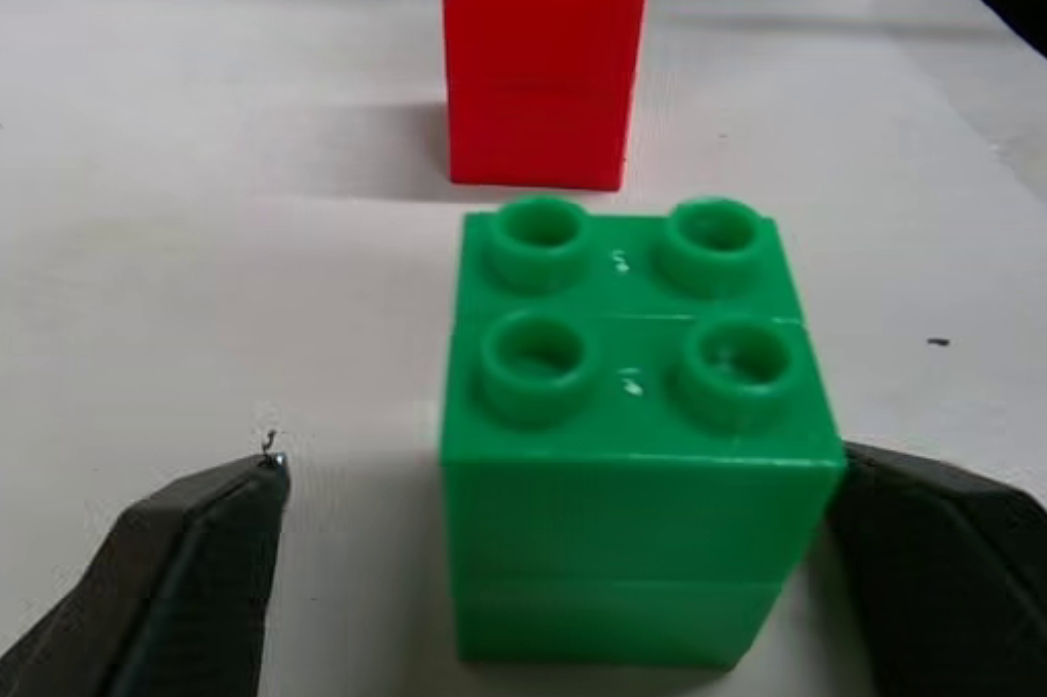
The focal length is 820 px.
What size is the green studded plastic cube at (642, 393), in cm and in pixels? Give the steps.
Real span: about 4.7 cm
Edges: (639, 662), (644, 218)
Apparent span = sqrt((644 - 639)^2 + (662 - 218)^2) = 444 px
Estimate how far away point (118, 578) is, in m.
0.065
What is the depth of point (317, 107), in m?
0.168
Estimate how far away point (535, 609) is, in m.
0.079
